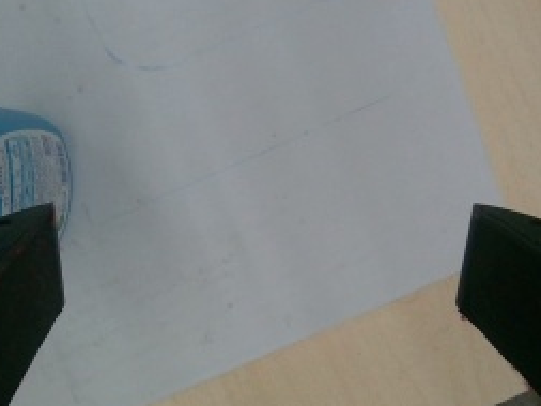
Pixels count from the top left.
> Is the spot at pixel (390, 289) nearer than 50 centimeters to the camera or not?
Yes.
